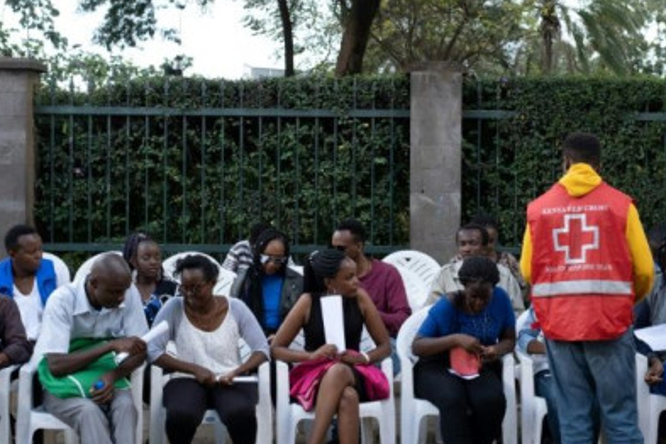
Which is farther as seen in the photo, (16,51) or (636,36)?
(636,36)

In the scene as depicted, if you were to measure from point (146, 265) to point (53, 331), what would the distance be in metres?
1.36

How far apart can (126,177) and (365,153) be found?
194 centimetres

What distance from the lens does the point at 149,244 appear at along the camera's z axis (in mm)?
7312

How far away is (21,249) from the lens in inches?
281

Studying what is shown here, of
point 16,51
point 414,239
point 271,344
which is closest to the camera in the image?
point 271,344

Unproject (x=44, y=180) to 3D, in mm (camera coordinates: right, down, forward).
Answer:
(-2357, -343, 9934)

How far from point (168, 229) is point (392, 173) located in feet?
6.24

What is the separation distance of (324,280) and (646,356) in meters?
1.77

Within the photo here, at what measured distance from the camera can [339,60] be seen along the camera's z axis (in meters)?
15.6

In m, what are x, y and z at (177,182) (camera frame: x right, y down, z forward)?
(-1.27, -0.33, 9.86)

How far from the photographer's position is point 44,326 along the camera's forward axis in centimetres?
600

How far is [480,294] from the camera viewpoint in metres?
6.11

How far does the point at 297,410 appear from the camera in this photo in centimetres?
620

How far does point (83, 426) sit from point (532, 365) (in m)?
2.46

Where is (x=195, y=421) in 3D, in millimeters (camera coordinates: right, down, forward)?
(-689, 1003, 6091)

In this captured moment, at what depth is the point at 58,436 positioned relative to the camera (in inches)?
291

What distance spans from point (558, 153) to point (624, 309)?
4512 millimetres

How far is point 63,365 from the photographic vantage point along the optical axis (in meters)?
5.92

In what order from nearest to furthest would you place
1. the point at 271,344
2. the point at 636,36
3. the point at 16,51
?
the point at 271,344, the point at 16,51, the point at 636,36

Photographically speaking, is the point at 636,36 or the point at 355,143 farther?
the point at 636,36

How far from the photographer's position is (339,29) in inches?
1097

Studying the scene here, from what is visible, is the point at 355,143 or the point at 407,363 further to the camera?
the point at 355,143
